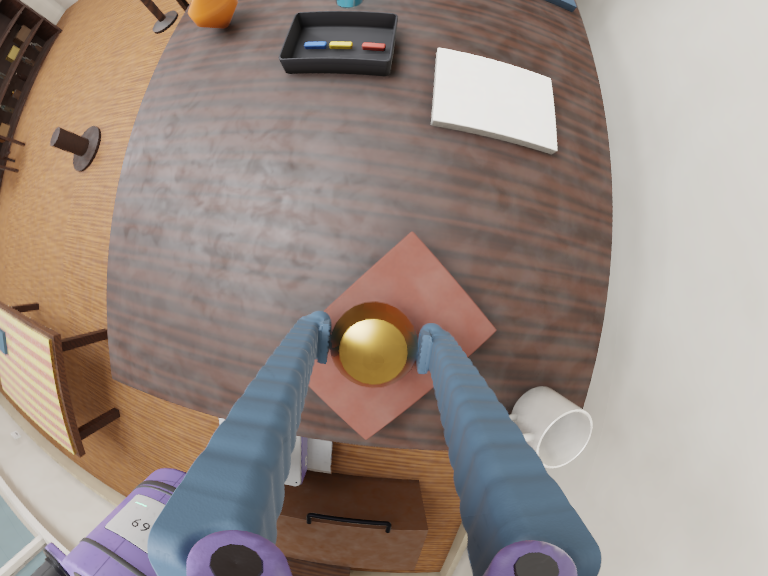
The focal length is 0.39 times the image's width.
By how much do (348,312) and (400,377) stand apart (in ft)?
0.275

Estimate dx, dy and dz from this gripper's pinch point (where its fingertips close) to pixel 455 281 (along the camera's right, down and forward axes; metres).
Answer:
(0.094, -0.062, 0.045)

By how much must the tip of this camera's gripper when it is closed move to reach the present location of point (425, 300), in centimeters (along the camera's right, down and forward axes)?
(5.8, -4.0, 4.5)

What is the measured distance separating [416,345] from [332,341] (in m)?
0.084

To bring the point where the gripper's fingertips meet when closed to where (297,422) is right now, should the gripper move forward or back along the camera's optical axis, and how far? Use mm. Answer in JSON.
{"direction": "back", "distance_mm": 166}

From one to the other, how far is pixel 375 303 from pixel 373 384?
0.079 meters

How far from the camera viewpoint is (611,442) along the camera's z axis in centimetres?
53.7

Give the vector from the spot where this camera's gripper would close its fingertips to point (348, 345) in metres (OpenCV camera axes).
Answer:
(-0.023, -0.001, -0.028)

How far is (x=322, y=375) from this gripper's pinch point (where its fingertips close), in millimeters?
97

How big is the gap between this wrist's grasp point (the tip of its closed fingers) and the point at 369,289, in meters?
0.068

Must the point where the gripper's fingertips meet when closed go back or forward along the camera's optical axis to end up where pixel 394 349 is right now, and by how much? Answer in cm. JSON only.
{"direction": "back", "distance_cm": 2.8}

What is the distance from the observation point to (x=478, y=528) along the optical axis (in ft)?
0.209

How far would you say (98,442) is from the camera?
3.909 feet

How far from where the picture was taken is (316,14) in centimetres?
31.4

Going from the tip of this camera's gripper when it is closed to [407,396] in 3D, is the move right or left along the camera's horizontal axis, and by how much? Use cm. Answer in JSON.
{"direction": "right", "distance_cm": 3.9}

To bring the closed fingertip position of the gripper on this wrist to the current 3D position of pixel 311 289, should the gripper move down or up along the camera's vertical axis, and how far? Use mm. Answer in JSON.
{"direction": "up", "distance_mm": 52}

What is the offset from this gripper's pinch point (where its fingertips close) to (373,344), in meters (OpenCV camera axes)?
(0.000, -0.003, -0.032)

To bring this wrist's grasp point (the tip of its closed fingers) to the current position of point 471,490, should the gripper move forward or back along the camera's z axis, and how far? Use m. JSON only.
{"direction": "back", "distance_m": 0.218}

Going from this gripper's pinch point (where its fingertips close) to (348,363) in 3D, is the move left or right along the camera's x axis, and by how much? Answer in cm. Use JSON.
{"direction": "left", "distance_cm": 2.3}

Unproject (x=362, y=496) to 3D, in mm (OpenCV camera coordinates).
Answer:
(-93, 897, 1063)
